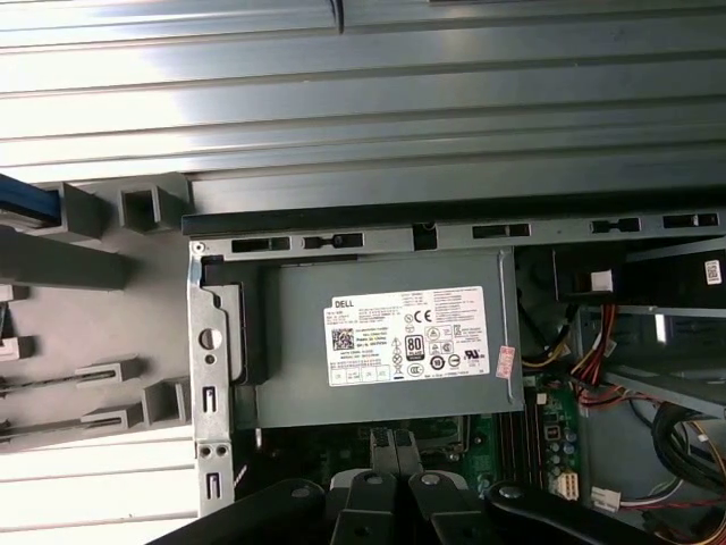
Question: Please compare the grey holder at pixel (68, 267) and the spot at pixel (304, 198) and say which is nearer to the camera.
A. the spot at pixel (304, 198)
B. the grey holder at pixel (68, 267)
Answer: B.

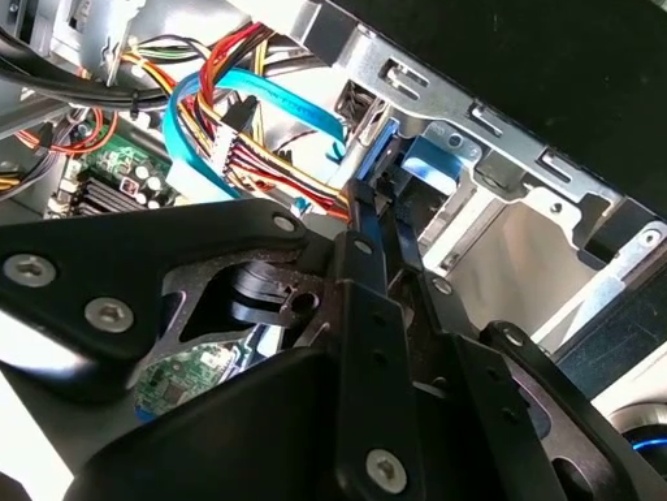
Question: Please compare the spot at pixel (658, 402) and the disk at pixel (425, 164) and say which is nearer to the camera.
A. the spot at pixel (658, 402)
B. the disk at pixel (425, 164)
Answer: B.

